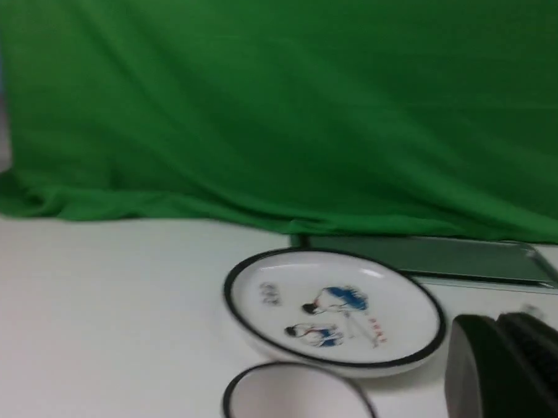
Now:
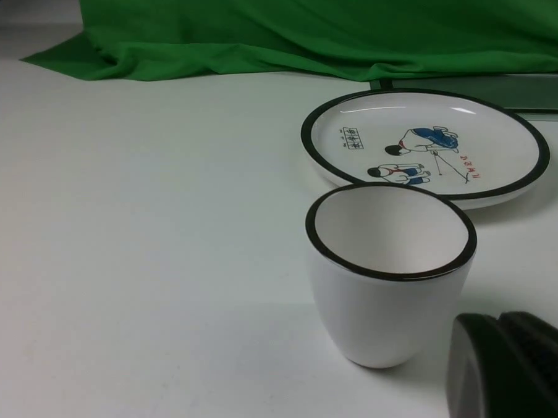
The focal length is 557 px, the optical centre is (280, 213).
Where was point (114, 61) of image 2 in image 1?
[41, 201]
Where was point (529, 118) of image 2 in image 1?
[429, 282]
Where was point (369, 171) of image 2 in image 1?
[286, 330]
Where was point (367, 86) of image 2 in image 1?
[286, 240]
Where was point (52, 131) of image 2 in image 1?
out of view
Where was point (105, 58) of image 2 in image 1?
[32, 199]
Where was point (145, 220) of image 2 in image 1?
[57, 381]
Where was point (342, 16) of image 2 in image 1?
[265, 176]
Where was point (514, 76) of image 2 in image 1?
[417, 238]
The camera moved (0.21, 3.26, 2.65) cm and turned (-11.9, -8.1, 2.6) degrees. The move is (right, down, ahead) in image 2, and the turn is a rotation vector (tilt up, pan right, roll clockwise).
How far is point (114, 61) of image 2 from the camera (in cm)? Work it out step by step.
Match in image 1: (41, 201)
Lens distortion: small
With the camera's turn undone = (41, 201) rotated by (11.9, 8.1, -2.6) degrees = (122, 95)
Shift in y = 95 - 61 = 34 px
Pixels from centre = 95 - 213 = -118 px
Depth = (focal length · move down - pixels from centre · move ahead) / shift = (557 · 3.26 - (-118) · 2.65) / 34 = (1815.82 - (-312.7)) / 34 = 2128.52 / 34 = 62.6 cm
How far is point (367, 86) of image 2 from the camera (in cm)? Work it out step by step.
Match in image 1: (286, 240)
Lens distortion: small
With the camera's turn undone = (286, 240) rotated by (11.9, 8.1, -2.6) degrees = (365, 121)
Shift in y = 121 - 86 = 35 px
Pixels from centre = 121 - 213 = -92 px
Depth = (focal length · move down - pixels from centre · move ahead) / shift = (557 · 3.26 - (-92) · 2.65) / 35 = (1815.82 - (-243.8)) / 35 = 2059.62 / 35 = 58.8 cm
